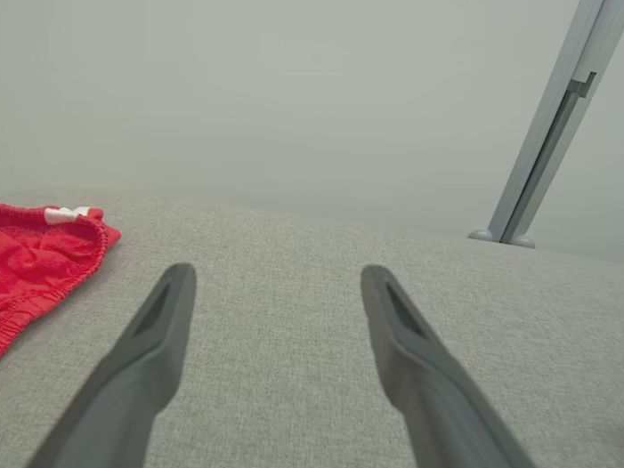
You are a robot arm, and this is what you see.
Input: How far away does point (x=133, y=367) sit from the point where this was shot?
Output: 73 millimetres.
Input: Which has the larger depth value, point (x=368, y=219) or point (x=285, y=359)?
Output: Point (x=368, y=219).
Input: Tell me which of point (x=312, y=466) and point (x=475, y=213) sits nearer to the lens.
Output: Point (x=312, y=466).
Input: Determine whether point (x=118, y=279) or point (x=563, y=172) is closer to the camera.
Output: Point (x=118, y=279).
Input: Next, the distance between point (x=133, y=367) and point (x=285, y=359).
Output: 179 millimetres.
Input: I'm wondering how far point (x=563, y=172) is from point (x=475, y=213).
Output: 138 millimetres.
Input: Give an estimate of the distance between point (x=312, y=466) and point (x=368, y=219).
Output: 559 millimetres.
